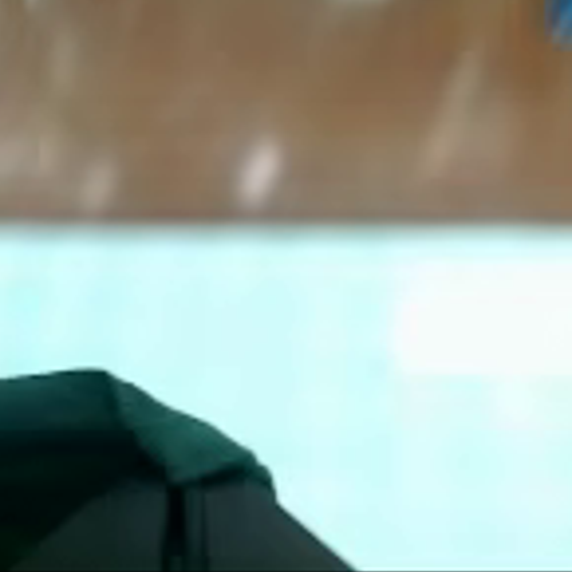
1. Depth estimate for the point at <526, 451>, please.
737mm
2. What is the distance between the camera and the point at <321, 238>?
865mm
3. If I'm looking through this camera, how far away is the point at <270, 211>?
847mm
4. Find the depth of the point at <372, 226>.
876mm
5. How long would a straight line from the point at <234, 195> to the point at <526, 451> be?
330mm
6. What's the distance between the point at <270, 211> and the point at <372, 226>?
101mm
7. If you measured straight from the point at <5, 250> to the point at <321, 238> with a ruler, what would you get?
305mm
